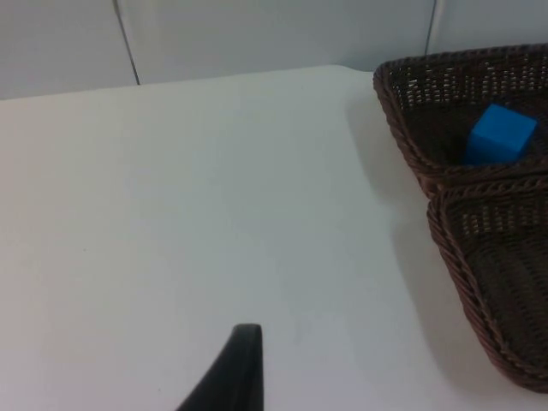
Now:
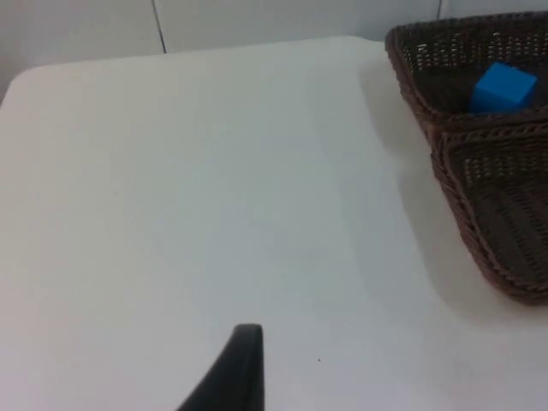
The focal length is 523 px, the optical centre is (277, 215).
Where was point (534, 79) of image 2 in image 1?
[534, 122]
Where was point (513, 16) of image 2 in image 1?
[508, 50]
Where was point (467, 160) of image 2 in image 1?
[466, 215]
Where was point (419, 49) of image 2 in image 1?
[410, 85]
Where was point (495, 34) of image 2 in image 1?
[489, 69]
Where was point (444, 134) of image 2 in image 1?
[441, 186]
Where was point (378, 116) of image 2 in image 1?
[368, 157]
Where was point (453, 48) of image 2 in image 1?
[445, 83]
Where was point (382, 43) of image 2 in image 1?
[369, 74]
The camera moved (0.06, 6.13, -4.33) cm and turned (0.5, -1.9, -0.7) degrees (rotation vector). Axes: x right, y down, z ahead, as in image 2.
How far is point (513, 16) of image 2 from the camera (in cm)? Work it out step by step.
Match in image 1: (508, 50)
Lens distortion: small
With the camera's turn undone = (508, 50) rotated by (-0.5, 1.9, 0.7) degrees = (530, 55)
Parallax in y = 55 - 16 = 39 px
Pixels from centre = 55 - 215 = -160 px
Depth = (focal length · move down - pixels from centre · move ahead) / parallax = (523 · 6.13 - (-160) · (-4.33)) / 39 = (3205.99 - 692.8) / 39 = 2513.19 / 39 = 64.4 cm
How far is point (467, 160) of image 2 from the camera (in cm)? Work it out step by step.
Match in image 1: (466, 215)
Lens distortion: small
With the camera's turn undone = (466, 215) rotated by (-0.5, 1.9, 0.7) degrees = (486, 222)
Parallax in y = 222 - 160 = 62 px
Pixels from centre = 222 - 215 = 7 px
Depth = (focal length · move down - pixels from centre · move ahead) / parallax = (523 · 6.13 - 7 · (-4.33)) / 62 = (3205.99 - (-30.31)) / 62 = 3236.3 / 62 = 52.2 cm
